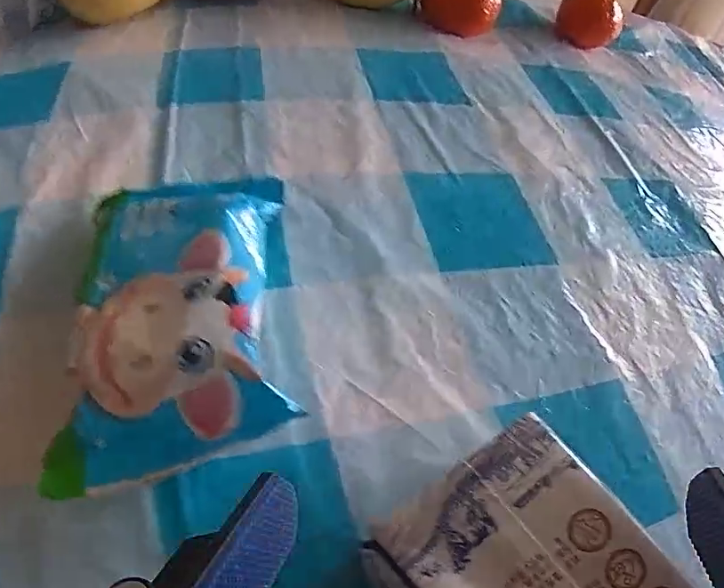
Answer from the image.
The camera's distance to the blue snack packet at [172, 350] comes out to 13.2 cm.
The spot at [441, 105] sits 28.0 cm from the camera.
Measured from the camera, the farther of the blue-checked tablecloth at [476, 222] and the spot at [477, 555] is the blue-checked tablecloth at [476, 222].
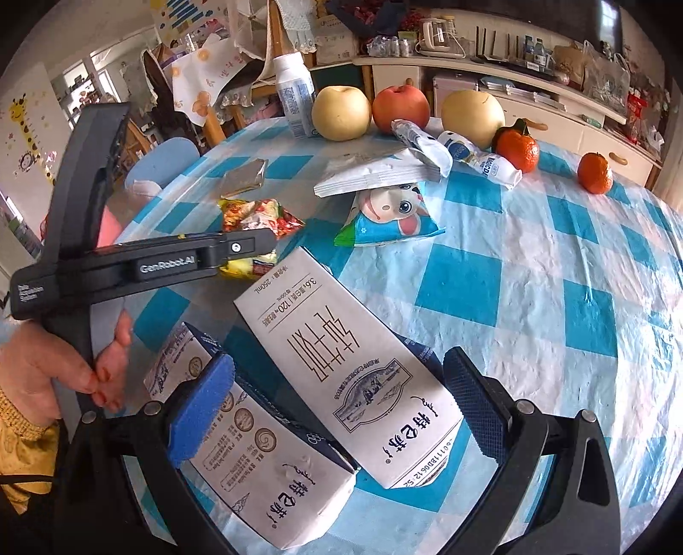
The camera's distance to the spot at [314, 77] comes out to 121.5 cm.
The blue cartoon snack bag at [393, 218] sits 17.5 cm from the camera.
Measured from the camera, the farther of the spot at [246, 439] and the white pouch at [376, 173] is the white pouch at [376, 173].
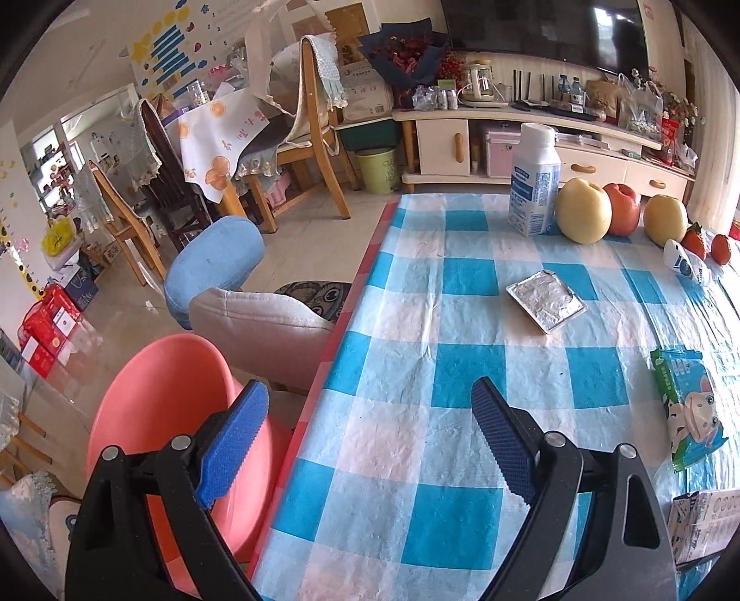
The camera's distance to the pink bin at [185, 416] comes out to 25.7 cm.
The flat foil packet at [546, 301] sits 22.1 cm from the camera.
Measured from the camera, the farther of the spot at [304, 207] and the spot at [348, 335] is the spot at [304, 207].
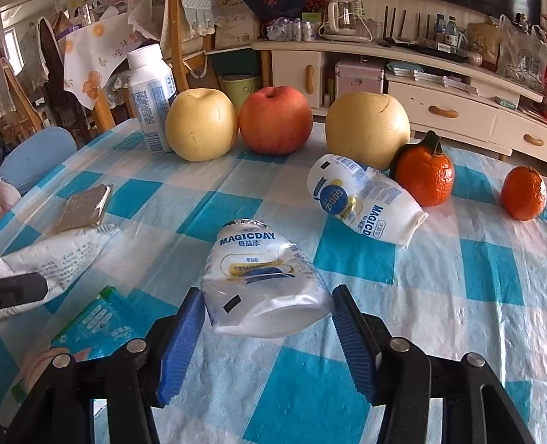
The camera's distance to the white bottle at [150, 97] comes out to 25.9 cm.
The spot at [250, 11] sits 111.2 cm from the camera.
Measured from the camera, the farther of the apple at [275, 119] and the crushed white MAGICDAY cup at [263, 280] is the apple.
